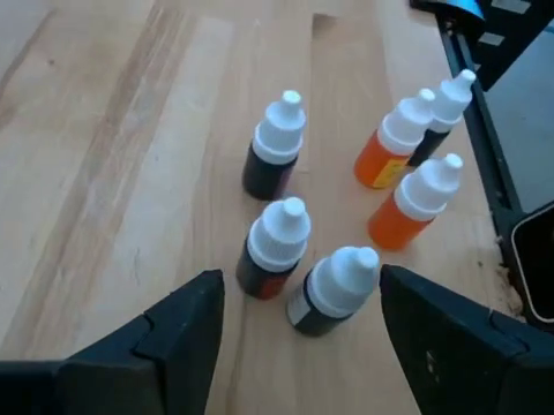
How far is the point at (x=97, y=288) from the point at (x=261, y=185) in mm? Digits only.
71
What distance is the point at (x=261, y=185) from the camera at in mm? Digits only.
150
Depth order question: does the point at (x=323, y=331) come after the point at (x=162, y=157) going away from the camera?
No
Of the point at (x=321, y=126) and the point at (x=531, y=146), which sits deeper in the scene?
point at (x=531, y=146)
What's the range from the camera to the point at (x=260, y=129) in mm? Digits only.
134
